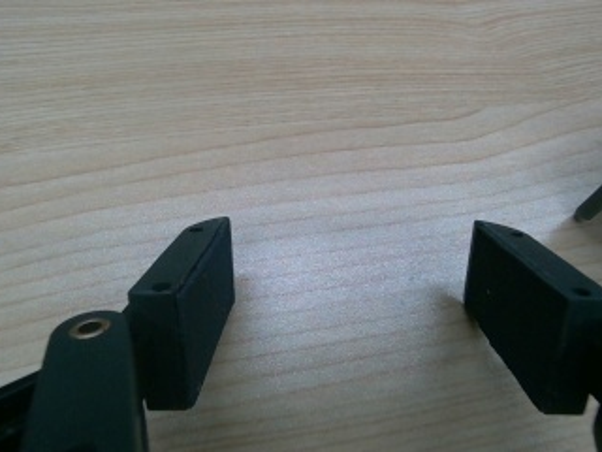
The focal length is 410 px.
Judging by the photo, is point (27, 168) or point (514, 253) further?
point (27, 168)

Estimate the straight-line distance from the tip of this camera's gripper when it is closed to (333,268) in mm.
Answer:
6

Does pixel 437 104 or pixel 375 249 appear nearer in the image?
pixel 375 249

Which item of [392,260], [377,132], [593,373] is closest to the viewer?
[593,373]

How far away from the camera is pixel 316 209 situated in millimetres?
125

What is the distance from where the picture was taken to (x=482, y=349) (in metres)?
0.104

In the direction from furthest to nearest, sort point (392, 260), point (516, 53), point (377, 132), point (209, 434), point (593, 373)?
point (516, 53), point (377, 132), point (392, 260), point (209, 434), point (593, 373)

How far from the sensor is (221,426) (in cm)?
9.6

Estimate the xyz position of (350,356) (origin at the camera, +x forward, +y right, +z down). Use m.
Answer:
(0.104, 0.013, 0.033)

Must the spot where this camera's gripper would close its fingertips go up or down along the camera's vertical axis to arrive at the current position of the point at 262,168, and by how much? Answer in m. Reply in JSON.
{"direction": "up", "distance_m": 0.026}

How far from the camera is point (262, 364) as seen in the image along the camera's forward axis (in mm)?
103

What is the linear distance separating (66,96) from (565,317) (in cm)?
16.3

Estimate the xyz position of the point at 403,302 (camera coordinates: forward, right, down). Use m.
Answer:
(0.111, 0.028, 0.021)

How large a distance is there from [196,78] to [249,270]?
80mm

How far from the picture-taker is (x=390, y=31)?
166mm

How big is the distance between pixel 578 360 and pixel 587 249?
0.071 metres

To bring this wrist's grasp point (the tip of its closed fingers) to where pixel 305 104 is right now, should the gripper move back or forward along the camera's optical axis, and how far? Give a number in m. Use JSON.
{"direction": "forward", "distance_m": 0.033}

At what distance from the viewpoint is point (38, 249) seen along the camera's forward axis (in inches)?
4.67

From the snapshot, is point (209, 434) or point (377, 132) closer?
point (209, 434)

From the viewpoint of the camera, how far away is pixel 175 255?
0.078 m

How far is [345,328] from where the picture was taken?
0.107 metres

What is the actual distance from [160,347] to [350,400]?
52 millimetres

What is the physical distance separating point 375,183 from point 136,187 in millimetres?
75

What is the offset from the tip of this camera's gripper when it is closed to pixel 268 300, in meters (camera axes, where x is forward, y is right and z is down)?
(-0.002, -0.022, 0.013)

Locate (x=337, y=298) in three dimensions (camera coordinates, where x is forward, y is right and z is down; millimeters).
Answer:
(111, 10, 20)

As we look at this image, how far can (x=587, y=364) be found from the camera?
0.206 ft
